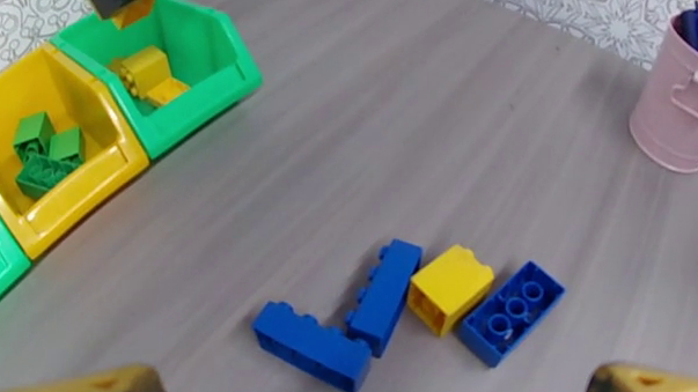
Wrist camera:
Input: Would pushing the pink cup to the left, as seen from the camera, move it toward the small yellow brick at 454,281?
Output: yes
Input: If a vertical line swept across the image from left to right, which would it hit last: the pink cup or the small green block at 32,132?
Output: the pink cup
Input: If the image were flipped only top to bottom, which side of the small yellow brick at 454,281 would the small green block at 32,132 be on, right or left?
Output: left
